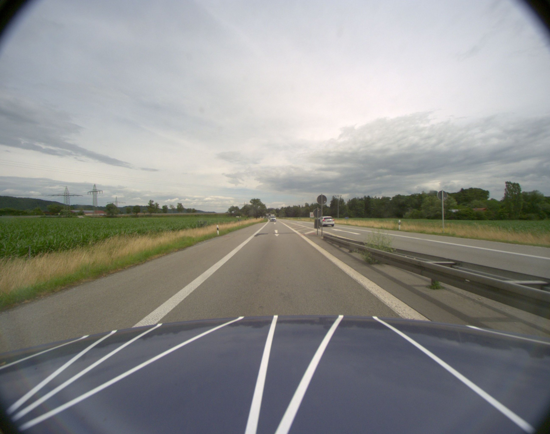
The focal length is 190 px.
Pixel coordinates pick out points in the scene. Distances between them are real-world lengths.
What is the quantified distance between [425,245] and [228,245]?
35.9 feet

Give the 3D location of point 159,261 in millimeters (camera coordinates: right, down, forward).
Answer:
(-4757, 1741, 7909)

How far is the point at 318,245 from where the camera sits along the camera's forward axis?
35.4 feet

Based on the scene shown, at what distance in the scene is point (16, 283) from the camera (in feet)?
20.8

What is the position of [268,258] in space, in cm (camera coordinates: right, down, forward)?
(-31, 160, 783)

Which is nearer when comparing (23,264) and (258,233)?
(23,264)

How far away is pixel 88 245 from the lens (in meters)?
13.0

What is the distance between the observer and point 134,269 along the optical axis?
6697 mm

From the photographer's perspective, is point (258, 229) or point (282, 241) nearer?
point (282, 241)

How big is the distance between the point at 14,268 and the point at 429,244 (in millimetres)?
19488

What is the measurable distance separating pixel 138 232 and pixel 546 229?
58089 millimetres

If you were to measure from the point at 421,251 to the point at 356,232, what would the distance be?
31.9 ft

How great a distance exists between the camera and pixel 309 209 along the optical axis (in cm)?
6007

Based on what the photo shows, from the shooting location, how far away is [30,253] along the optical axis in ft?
32.5

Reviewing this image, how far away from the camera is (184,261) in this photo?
25.4ft

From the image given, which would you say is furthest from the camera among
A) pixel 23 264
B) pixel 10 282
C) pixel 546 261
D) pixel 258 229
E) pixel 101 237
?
pixel 258 229

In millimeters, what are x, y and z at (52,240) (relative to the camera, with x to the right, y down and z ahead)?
(-15361, 1476, 13259)

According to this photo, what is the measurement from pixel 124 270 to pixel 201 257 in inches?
105

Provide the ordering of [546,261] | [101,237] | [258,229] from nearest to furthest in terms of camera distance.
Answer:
[546,261], [101,237], [258,229]

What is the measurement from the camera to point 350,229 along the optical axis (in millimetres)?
22094

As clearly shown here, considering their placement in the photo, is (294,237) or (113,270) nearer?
(113,270)

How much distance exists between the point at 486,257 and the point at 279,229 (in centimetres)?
1882

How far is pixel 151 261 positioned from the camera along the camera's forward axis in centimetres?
769
